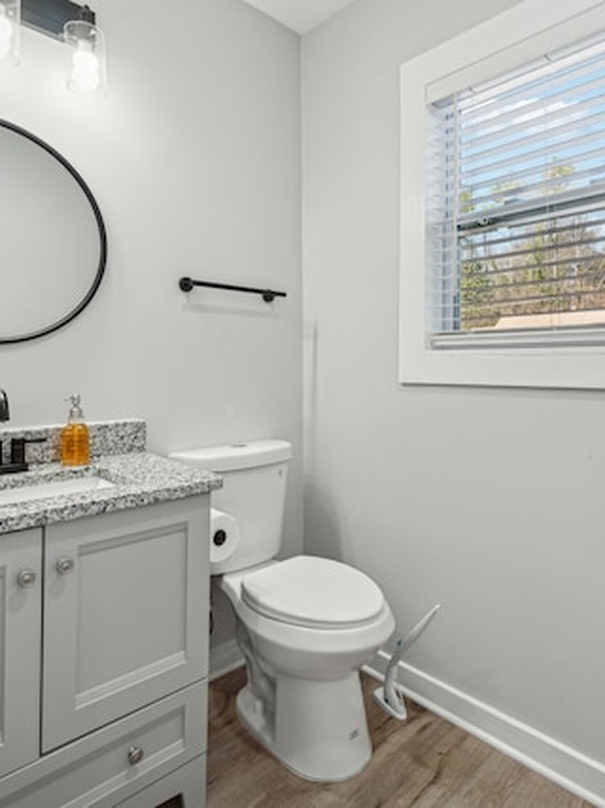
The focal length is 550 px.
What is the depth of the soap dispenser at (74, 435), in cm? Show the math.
Edge pixels: (74, 394), (74, 467)
Real size ~ 20.6 cm
Size in the image = 467 - 394 = 73 px
Depth = focal length * real size / size in the image = 550 * 20.6 / 73 = 155.2 cm
